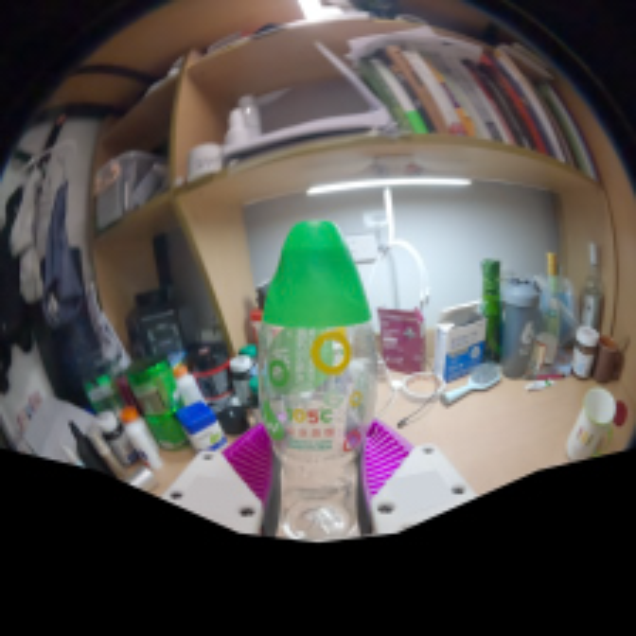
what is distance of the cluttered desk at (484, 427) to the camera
32.0 centimeters
